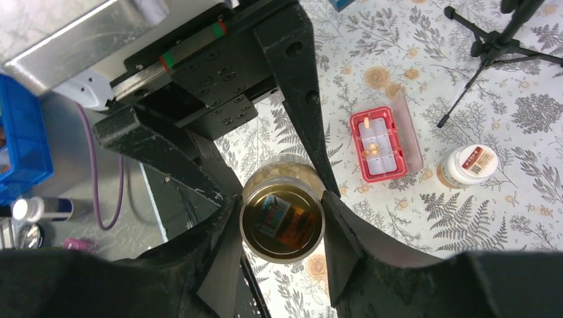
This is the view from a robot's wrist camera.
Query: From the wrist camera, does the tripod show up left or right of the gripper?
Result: right
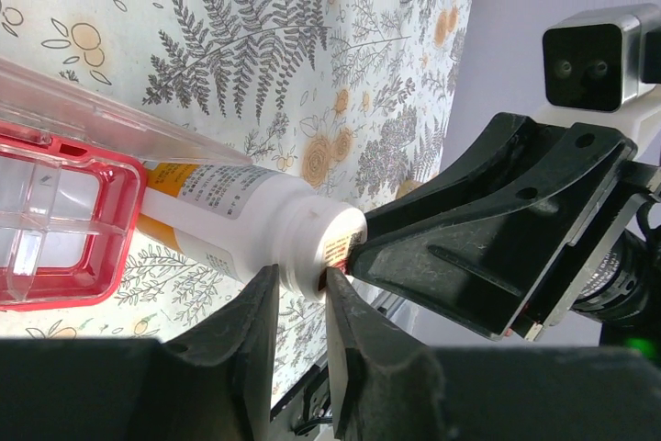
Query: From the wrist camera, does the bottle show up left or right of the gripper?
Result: left
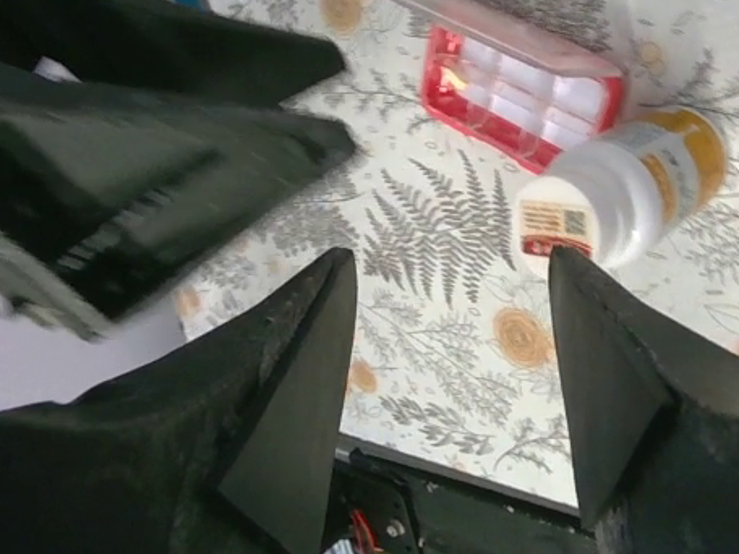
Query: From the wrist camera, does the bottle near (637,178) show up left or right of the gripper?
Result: right
